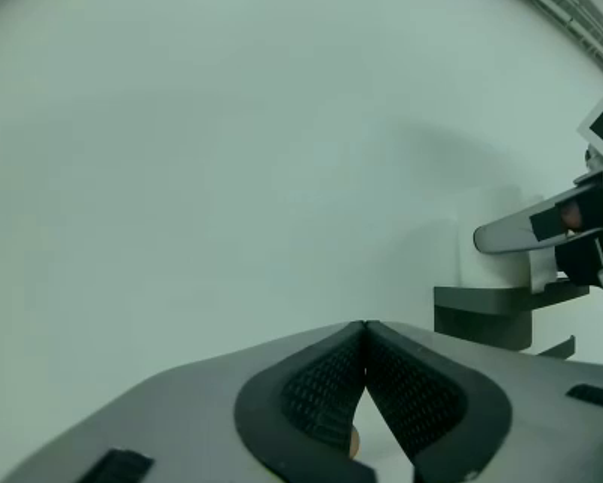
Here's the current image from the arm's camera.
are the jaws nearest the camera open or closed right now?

Closed, tips together

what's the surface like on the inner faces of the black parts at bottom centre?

They have a grid of small raised bumps.

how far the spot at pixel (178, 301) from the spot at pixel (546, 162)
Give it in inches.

about 22.4 inches

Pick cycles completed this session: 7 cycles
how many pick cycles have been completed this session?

7 cycles have been completed this session.

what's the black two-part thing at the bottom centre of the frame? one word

Gripper

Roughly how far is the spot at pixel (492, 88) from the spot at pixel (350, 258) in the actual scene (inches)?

about 15.4 inches

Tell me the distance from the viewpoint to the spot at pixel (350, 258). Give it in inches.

about 8.8 inches

